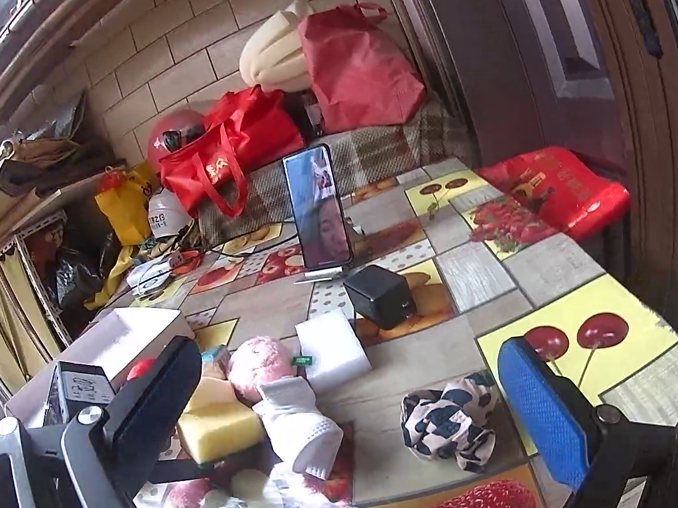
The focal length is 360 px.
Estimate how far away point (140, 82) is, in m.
1.098
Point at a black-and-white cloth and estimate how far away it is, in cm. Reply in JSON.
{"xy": [444, 423], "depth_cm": 15.6}
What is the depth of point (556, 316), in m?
0.232
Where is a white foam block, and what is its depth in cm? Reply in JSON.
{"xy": [326, 337], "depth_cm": 30.4}
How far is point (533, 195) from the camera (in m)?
0.646
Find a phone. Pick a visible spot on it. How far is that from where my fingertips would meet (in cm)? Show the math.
Where the fingertips would meet: pixel (352, 333), depth ~ 12.9 cm
Phone: pixel (310, 174), depth ~ 46.2 cm
Ahead = object depth - fingertip depth = 46.2 - 12.9 = 33.3 cm
Right of the fingertips ~ -5.2 cm
Down from the fingertips ~ -11.7 cm
Straight-line distance = sqrt(ahead**2 + right**2 + down**2) = sqrt(33.3**2 + (-5.2)**2 + (-11.7)**2) = 35.7 cm
